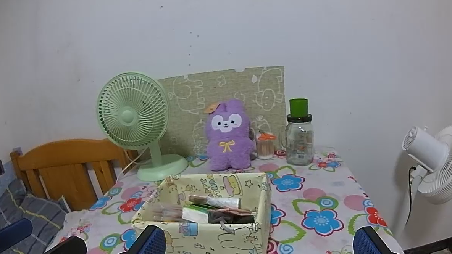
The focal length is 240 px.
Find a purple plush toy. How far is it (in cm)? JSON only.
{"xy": [227, 125], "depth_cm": 67.9}
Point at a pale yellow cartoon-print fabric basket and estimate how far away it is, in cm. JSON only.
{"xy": [208, 247], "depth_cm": 30.6}
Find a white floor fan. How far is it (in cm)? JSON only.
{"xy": [446, 156], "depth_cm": 58.7}
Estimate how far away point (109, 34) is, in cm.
63.4
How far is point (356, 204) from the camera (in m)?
0.469
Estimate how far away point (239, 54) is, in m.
0.688
